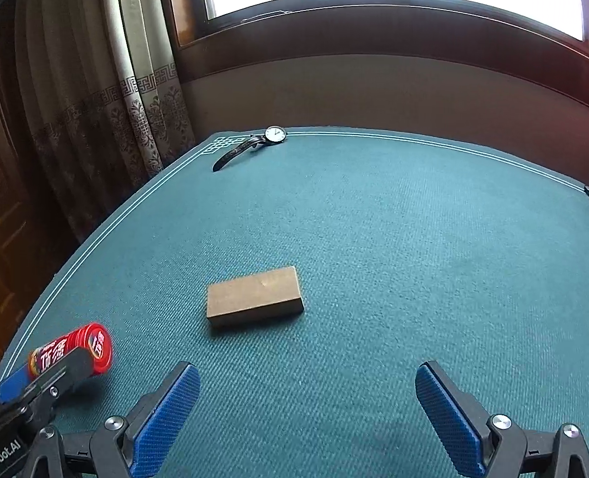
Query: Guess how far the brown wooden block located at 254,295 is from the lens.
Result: roughly 16.4 cm
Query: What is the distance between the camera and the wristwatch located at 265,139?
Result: roughly 39.5 cm
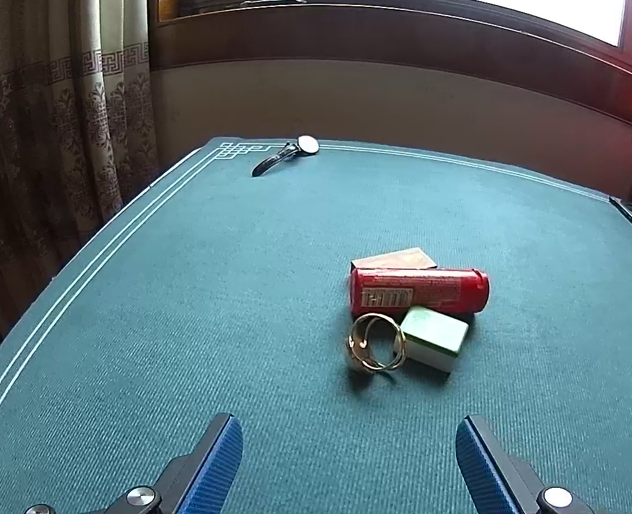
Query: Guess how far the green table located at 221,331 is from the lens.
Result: roughly 24.3 cm
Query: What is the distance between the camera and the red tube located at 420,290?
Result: roughly 23.3 cm
